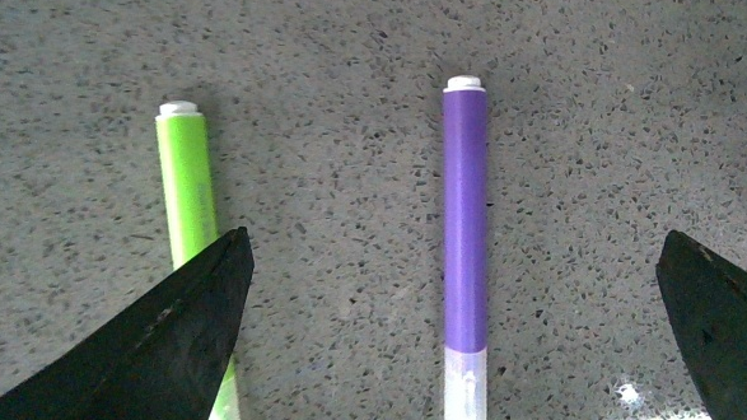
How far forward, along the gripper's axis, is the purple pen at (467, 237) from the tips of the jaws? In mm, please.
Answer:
Something like 62 millimetres.
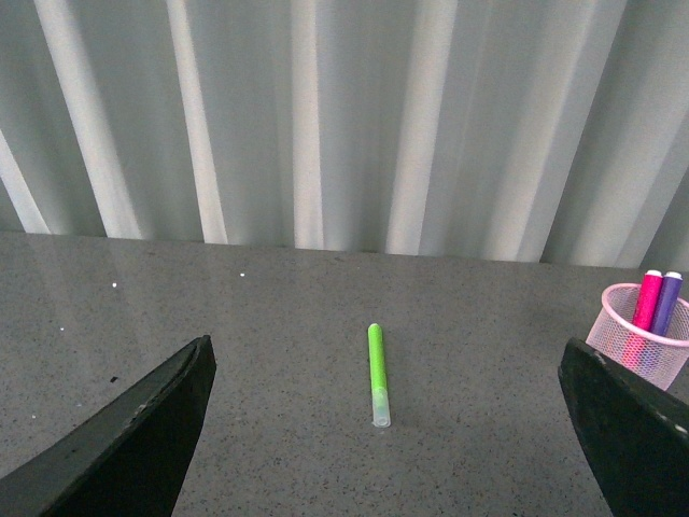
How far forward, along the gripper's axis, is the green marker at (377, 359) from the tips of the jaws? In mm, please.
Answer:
Something like 271 millimetres.
